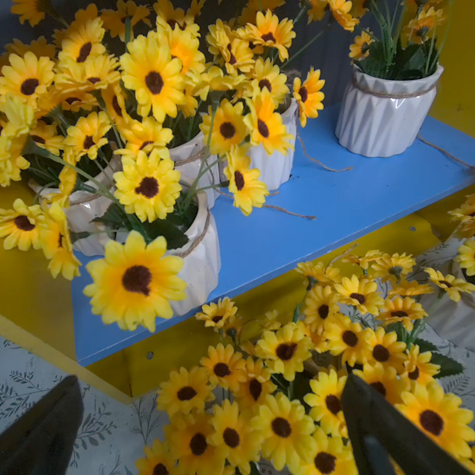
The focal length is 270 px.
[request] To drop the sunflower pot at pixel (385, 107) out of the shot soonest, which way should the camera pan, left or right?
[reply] Left.
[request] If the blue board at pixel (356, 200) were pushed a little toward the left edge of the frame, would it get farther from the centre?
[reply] No.
